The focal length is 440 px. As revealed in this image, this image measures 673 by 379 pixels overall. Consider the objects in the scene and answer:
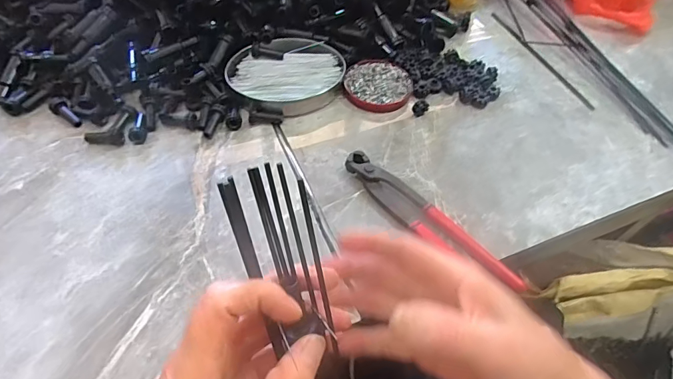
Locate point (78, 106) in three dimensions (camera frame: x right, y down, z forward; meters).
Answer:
(-0.277, -0.089, 0.468)

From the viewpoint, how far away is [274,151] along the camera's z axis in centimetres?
46.6

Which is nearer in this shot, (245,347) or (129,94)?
(245,347)

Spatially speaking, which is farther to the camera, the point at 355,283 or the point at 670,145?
the point at 670,145

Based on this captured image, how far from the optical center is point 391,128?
1.616ft

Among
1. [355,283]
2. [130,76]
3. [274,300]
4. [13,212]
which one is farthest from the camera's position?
[130,76]

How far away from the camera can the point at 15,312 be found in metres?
0.344

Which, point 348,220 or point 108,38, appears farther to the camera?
point 108,38

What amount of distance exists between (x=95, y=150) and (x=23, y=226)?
0.098 m

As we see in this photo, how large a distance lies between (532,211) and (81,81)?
0.500 metres

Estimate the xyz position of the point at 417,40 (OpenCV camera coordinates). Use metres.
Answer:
(0.104, -0.192, 0.564)

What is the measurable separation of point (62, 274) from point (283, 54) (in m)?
0.330

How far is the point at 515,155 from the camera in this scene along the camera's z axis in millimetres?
464

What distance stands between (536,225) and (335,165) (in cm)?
20.5

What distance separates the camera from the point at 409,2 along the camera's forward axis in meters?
0.573

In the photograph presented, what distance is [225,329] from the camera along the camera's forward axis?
0.654 feet

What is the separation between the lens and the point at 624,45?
0.605 meters

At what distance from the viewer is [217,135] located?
0.469 metres

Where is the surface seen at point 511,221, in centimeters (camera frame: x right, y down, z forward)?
(16.9, 3.1, 42.1)

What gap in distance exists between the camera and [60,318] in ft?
1.123

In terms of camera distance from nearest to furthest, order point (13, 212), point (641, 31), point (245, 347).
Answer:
point (245, 347) → point (13, 212) → point (641, 31)

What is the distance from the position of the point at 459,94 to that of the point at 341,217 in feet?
0.738

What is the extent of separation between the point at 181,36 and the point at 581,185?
0.480 meters
